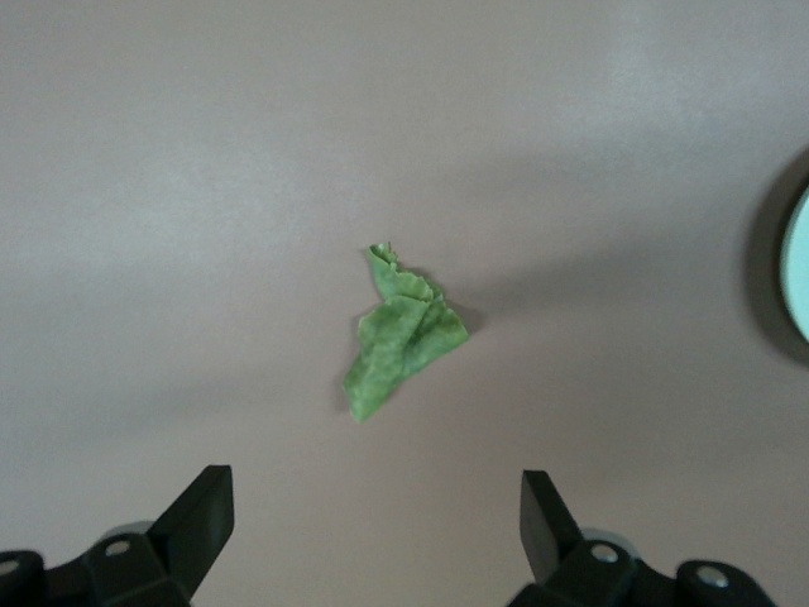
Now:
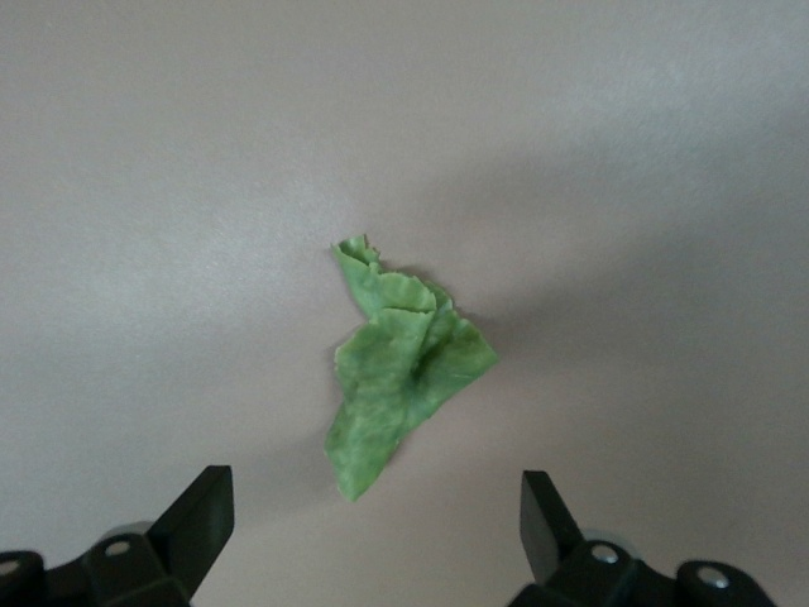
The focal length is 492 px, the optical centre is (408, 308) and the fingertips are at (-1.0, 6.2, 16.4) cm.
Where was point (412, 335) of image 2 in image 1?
[414, 315]
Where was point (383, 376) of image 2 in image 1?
[392, 340]
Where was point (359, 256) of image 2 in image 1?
[383, 257]
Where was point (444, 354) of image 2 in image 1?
[433, 330]
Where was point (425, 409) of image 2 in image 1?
[416, 365]
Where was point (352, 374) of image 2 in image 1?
[369, 337]
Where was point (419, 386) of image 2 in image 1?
[414, 350]
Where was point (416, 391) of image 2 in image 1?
[412, 353]
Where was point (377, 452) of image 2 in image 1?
[381, 391]
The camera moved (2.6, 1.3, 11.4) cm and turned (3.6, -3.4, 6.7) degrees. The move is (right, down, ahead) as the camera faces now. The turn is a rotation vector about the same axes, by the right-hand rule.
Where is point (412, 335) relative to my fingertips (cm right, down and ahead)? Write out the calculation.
In image 1: (414, 315)
Lens distortion: small
Without the rotation = (414, 315) rotated by (-3.6, 3.4, -6.7) degrees = (446, 344)
Parallax in x = 446 - 412 = 34 px
Pixels from centre = 446 - 408 = 38 px
Depth = (focal length * move right - pixels from centre * move ahead) / parallax = (492 * 2.6 - 38 * 11.4) / 34 = (1279.2 - 433.2) / 34 = 846 / 34 = 24.9 cm
Right of the camera = (x - centre x) * depth / focal length = (412 - 408) * 24.9 / 492 = 0.2 cm
Down from the camera = (y - centre y) * depth / focal length = (335 - 308) * 24.9 / 492 = 1.4 cm
From the fingertips = (right, down, depth) - fingertips = (0.2, 1.4, 24.9) - (-1.0, 6.2, 16.4) = (1.2, -4.8, 8.5) cm
Between the fingers? no
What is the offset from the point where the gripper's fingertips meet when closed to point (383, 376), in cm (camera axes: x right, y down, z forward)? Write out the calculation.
In image 1: (392, 340)
Lens distortion: small
Without the rotation = (392, 340) rotated by (-3.6, 3.4, -6.7) degrees = (427, 371)
Parallax in x = 427 - 383 = 44 px
Pixels from centre = 427 - 408 = 19 px
Depth = (focal length * move right - pixels from centre * move ahead) / parallax = (492 * 2.6 - 19 * 11.4) / 44 = (1279.2 - 216.6) / 44 = 1062.6 / 44 = 24.1 cm
Right of the camera = (x - centre x) * depth / focal length = (383 - 408) * 24.1 / 492 = -1.2 cm
Down from the camera = (y - centre y) * depth / focal length = (376 - 308) * 24.1 / 492 = 3.3 cm
From the fingertips = (right, down, depth) - fingertips = (-1.2, 3.3, 24.1) - (-1.0, 6.2, 16.4) = (-0.2, -2.9, 7.7) cm
Between the fingers? no
